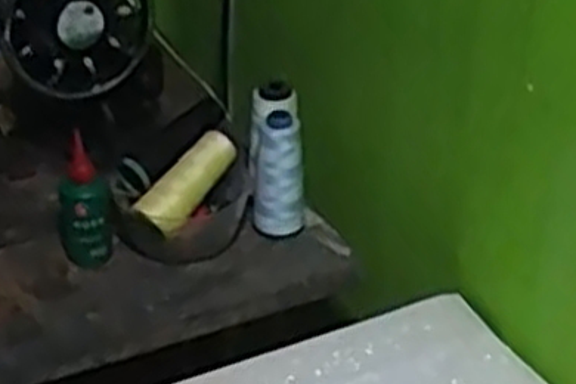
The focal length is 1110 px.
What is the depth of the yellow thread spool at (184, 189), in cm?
98.7
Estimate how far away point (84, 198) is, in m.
0.94
